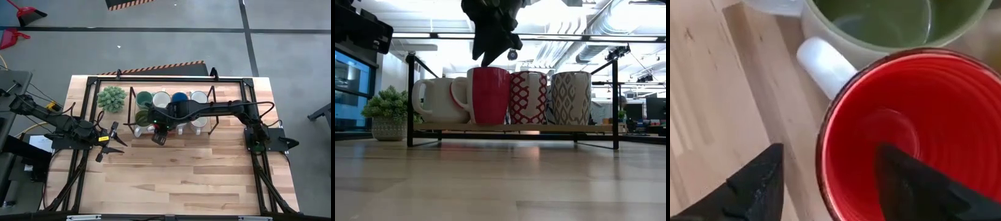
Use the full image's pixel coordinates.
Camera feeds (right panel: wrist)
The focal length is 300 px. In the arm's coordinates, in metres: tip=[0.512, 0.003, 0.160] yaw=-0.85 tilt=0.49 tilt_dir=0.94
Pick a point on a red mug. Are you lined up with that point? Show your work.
Red mug: at (938, 159)
Where the gripper would land: (832, 155)
Error right in the image ≈ 0.056 m
Error up in the image ≈ -0.005 m
Image right, in the arm's axes = (cos(yaw), sin(yaw)) = (cos(-0.85), sin(-0.85)) = (0.660, -0.751)
Image up, in the arm's axes = (-sin(yaw), cos(yaw)) = (0.751, 0.660)
Move = error right × image right + error up × image up = 0.056 × (0.660, -0.751) + (-0.005) × (0.751, 0.660) = (0.033, -0.045) m
Target = tip + move = (0.512, 0.003) + (0.033, -0.045) = (0.545, -0.042) m
Distance to move = √(0.033² + (-0.045)²) = 0.056 m
Lined up (within 0.02 m)? 0.056 ≥ 0.02, so no
